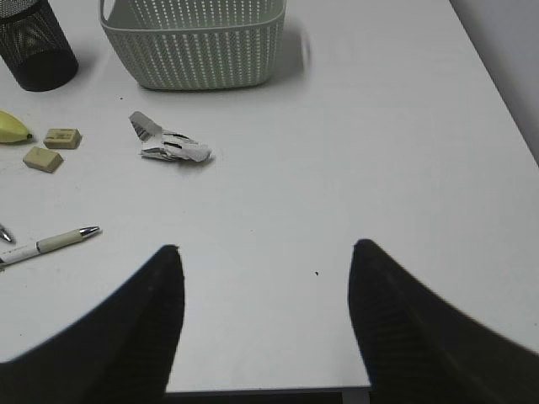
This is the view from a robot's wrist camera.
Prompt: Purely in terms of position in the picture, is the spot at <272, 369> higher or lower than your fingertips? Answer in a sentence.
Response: The spot at <272, 369> is lower in the picture.

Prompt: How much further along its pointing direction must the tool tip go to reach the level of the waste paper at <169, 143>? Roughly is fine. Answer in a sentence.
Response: To be level with the waste paper at <169, 143>, the gripper must still advance 32 centimeters.

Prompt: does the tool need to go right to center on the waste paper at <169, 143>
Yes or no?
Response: No

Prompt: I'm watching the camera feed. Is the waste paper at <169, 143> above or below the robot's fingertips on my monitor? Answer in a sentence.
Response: The waste paper at <169, 143> appears above the robot's fingertips in the image.

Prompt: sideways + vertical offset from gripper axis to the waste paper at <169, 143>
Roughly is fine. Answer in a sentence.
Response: To line the gripper up with the waste paper at <169, 143> in its own frame, it should move 10 centimeters to the left and 7 centimeters down.

